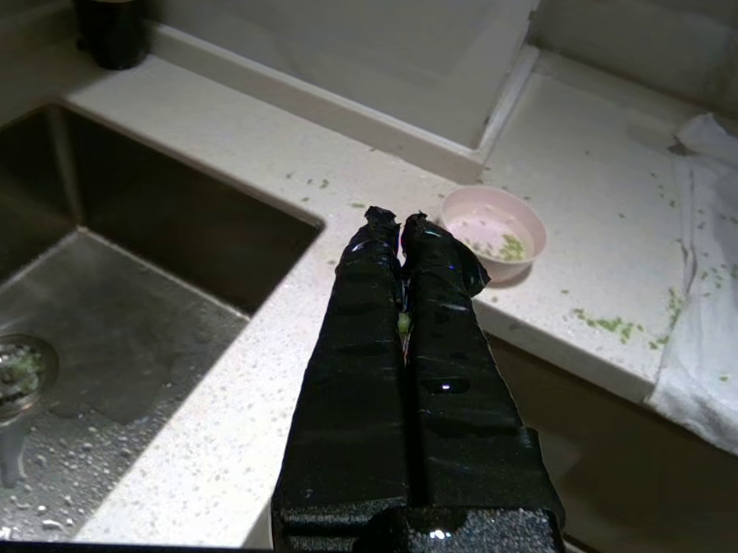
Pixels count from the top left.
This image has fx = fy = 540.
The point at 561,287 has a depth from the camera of 60.8 centimeters.
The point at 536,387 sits 62.7 centimeters from the camera.
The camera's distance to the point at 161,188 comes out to 67.8 centimeters.
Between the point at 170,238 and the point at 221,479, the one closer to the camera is the point at 221,479.
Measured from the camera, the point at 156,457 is 38.4 centimeters away.
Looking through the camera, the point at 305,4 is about 64.4 centimeters away.
